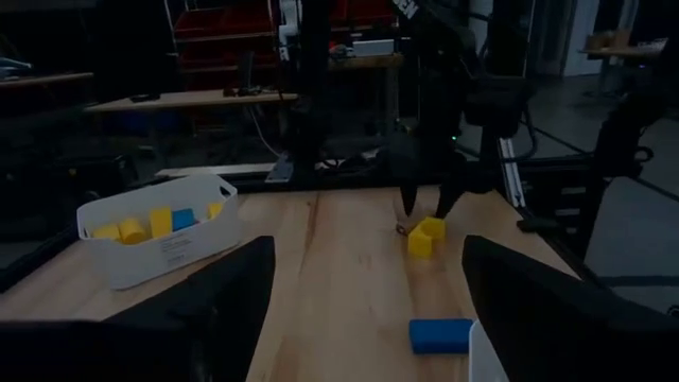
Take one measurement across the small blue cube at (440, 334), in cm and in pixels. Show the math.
True span ~ 3.0 cm
Edges: (440, 319), (440, 353)
Apparent span = 353 - 319 = 34 px
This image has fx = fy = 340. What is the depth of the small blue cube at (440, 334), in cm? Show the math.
Distance = focal length * true span / apparent span = 340 * 3.0 / 34 = 30.0 cm
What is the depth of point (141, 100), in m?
2.95
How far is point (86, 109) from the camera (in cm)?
280.5
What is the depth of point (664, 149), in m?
3.15
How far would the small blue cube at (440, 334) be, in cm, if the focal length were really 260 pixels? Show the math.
Distance = focal length * true span / apparent span = 260 * 3.0 / 34 = 22.9 cm
